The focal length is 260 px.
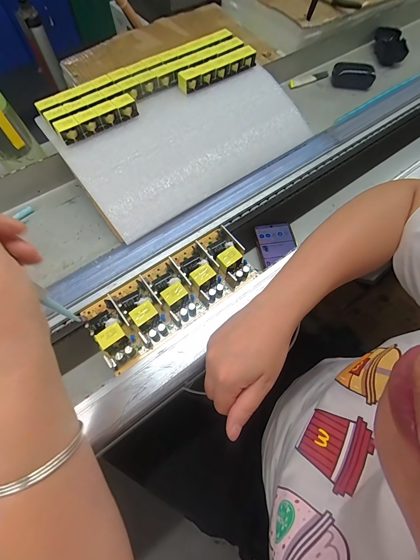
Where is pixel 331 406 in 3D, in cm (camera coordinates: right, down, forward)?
(14.4, 14.9, 30.7)

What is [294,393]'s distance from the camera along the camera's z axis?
0.461 meters

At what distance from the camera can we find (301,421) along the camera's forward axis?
1.248 ft

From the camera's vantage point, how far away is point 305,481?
28.1cm

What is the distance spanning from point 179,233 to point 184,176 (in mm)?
84

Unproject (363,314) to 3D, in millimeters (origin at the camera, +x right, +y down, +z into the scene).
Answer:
(590, 132, 997)

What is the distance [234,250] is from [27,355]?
253 millimetres

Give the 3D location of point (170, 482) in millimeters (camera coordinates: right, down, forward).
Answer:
(-66, 335, 429)

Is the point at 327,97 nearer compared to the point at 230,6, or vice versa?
the point at 327,97

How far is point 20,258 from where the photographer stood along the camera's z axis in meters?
0.191

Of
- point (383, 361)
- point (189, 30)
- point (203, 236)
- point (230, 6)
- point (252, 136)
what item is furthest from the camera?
point (230, 6)

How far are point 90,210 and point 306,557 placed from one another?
1.490ft

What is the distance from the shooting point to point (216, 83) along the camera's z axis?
0.433m

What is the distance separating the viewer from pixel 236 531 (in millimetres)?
413

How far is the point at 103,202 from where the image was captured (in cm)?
34.7

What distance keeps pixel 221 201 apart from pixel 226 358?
24.6 centimetres

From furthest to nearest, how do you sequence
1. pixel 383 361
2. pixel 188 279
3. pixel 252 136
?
pixel 252 136
pixel 188 279
pixel 383 361

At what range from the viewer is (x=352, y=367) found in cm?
31.3

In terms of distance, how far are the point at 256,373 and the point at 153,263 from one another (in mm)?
198

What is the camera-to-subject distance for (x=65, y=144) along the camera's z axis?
1.167 feet

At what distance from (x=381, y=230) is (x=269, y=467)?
38.3 centimetres

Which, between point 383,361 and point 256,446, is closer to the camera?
point 383,361
